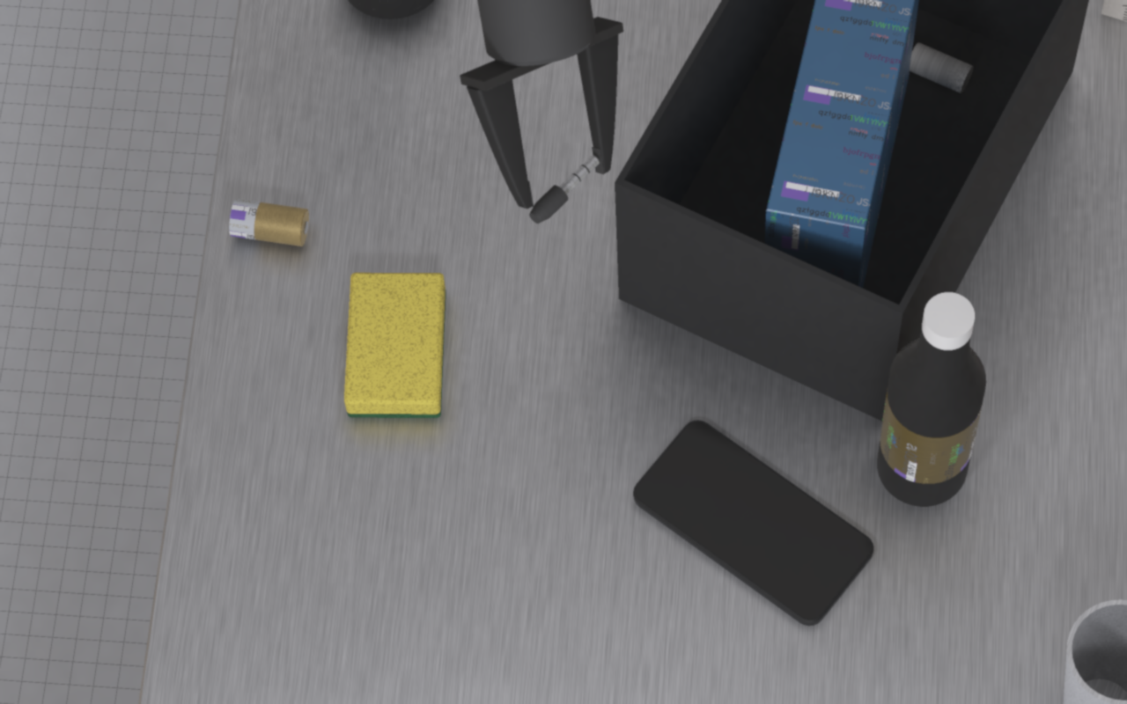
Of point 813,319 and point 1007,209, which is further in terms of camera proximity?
point 1007,209

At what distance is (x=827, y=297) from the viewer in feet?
6.618

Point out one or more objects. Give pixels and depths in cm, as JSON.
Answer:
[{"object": "sponge", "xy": [395, 345], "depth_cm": 214.5}, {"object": "phone", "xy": [754, 522], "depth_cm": 210.3}]

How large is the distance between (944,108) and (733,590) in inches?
15.10

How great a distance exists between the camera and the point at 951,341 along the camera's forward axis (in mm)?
1913

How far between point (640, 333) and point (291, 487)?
25.6 centimetres

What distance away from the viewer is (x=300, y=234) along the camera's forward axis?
7.177ft

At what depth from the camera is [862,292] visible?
1991 millimetres

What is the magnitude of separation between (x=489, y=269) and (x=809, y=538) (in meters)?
0.292

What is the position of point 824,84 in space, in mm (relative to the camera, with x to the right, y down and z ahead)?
(166, -171, 2056)

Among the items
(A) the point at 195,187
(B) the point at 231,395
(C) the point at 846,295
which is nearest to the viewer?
(C) the point at 846,295

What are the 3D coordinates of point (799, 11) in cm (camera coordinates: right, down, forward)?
(16.6, -23.9, 226.8)

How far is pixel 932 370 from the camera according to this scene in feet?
6.412

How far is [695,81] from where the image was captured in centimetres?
209.1

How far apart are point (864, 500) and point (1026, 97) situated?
283mm

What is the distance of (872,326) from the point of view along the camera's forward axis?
2.022 m

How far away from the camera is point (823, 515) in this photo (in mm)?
2104

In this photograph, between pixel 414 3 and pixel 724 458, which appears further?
pixel 414 3
